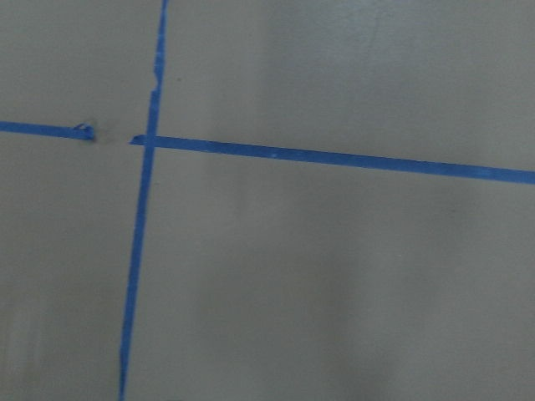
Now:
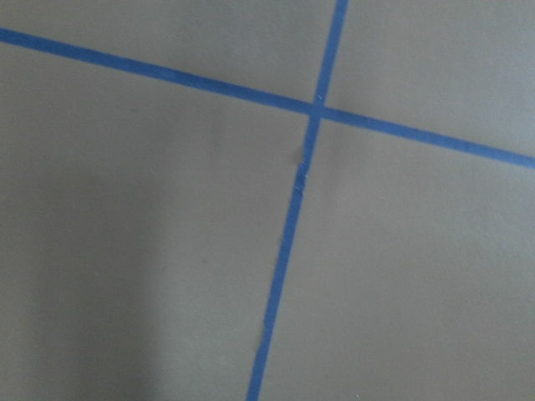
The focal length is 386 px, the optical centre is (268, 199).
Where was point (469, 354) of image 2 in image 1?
out of view
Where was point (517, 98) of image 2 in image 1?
out of view
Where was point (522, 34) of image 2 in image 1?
out of view
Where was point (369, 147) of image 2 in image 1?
out of view
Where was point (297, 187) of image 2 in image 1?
out of view
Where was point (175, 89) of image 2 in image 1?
[494, 186]
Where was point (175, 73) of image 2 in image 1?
[493, 171]
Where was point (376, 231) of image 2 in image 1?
out of view
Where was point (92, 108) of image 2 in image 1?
[414, 213]
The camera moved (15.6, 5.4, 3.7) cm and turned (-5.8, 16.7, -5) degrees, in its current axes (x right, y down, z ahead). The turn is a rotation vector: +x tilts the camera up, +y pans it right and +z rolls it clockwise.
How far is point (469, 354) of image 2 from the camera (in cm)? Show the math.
Match in image 1: out of view, so can't triangulate
Depth ≈ 35.2 cm
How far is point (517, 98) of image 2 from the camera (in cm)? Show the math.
Match in image 1: out of view, so can't triangulate
Depth ≈ 34.1 cm
